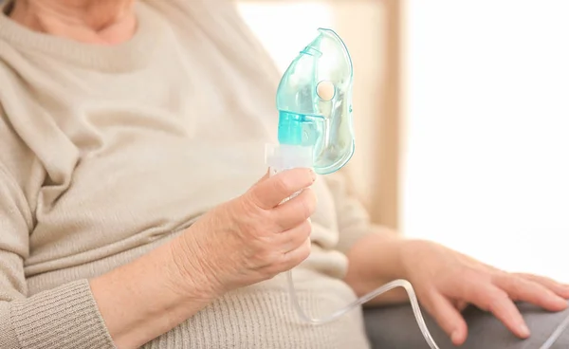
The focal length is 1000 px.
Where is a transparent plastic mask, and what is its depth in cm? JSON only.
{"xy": [319, 102], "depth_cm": 83.3}
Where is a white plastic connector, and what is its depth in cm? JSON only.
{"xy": [288, 156], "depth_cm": 81.0}
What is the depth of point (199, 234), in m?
0.857
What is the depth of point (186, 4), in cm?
114.8
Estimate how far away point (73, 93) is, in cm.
98.3
